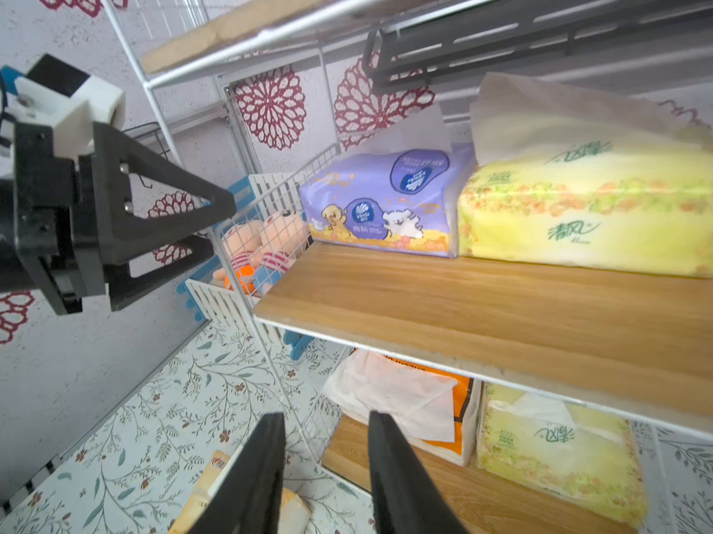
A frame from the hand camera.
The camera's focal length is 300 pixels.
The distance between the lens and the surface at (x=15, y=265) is 0.130 metres.
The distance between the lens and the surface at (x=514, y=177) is 0.197 metres.
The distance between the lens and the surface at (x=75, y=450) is 0.451 metres.
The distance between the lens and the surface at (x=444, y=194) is 0.213 metres.
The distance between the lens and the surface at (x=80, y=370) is 0.519 metres.
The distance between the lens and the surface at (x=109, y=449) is 0.440 metres.
